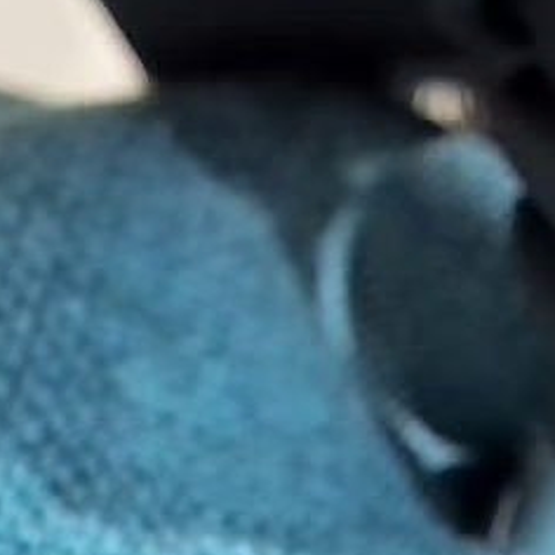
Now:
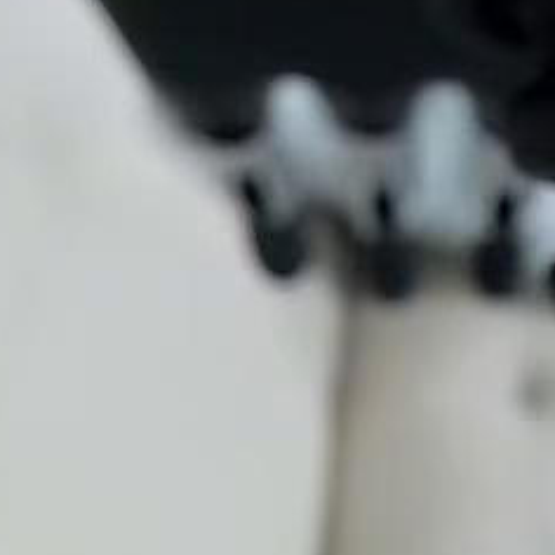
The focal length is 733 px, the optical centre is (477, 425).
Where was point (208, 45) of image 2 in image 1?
on the gripper
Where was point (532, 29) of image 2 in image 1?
on the gripper
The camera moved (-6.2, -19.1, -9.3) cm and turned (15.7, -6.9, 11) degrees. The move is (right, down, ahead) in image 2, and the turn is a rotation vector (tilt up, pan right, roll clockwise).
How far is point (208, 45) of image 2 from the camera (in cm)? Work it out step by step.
Same point in image 1: it moves with the camera, so can't triangulate
Depth ≈ 9.3 cm
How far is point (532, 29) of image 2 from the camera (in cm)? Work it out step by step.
Same point in image 1: it moves with the camera, so can't triangulate
Depth ≈ 7.7 cm
